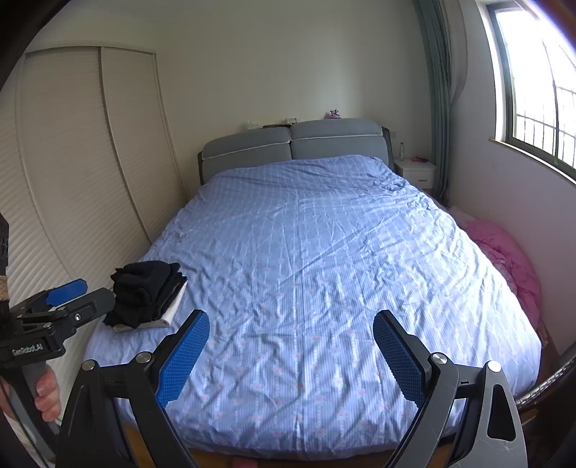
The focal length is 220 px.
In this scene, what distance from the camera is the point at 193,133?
208.6 centimetres

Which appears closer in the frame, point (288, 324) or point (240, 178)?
point (288, 324)

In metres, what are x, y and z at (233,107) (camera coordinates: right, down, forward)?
(-0.596, -1.465, 1.936)

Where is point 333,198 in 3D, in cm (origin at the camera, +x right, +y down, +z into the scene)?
(24.8, -28.5, 125.6)

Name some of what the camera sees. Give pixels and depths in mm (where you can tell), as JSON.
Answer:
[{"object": "white nightstand", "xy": [418, 173], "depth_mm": 1905}, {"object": "slatted wardrobe", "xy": [76, 173]}]

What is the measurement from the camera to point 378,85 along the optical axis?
5.585ft

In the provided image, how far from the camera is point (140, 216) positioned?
168.2 centimetres

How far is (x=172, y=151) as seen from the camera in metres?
2.16

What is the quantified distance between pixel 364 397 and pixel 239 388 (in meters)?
0.31

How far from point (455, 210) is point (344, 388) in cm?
206.6

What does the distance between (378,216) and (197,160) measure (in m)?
2.12

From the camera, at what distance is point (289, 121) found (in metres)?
1.97

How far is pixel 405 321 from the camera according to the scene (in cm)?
55.3

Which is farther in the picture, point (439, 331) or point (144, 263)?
point (144, 263)

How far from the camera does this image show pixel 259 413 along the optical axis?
1.385 feet

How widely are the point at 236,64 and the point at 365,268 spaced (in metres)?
2.31

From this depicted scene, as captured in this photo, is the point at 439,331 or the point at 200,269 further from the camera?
the point at 200,269

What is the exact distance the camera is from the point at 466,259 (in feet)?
2.26
